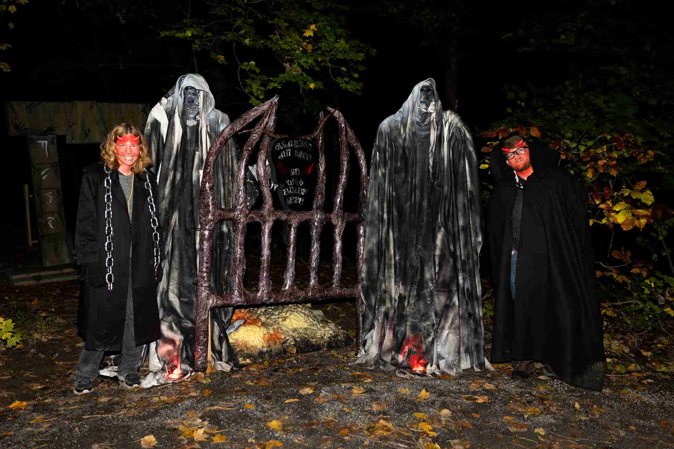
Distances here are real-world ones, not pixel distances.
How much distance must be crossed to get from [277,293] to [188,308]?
0.87 m

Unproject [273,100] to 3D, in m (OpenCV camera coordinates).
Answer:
(-0.61, -1.18, 5.55)

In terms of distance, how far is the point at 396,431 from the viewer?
4312 mm

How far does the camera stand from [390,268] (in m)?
5.76

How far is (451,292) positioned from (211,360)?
2391 millimetres

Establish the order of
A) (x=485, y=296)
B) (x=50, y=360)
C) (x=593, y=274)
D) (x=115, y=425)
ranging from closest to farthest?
(x=115, y=425) < (x=593, y=274) < (x=50, y=360) < (x=485, y=296)

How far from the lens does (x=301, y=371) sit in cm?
571

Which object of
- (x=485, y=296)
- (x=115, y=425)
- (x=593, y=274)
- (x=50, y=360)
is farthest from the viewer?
(x=485, y=296)

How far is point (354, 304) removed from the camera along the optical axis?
8.94 m

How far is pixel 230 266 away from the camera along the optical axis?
5691 millimetres

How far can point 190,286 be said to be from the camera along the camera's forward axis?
5.39 m

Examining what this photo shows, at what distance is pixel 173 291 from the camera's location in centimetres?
533

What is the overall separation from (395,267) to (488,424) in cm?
179

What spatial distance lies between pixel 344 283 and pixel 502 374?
18.4 feet

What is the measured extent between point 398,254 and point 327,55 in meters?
4.62

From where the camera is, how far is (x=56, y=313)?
8109 mm

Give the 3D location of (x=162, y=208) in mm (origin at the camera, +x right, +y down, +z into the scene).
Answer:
(-1586, -144, 5277)

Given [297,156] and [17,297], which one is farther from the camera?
[17,297]

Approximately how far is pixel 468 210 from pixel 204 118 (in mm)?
2702

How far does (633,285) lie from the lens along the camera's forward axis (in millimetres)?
7422

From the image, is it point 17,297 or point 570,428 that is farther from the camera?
point 17,297

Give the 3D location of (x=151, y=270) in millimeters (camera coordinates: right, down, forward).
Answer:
(-1590, 394, 4984)

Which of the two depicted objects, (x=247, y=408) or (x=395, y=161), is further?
(x=395, y=161)
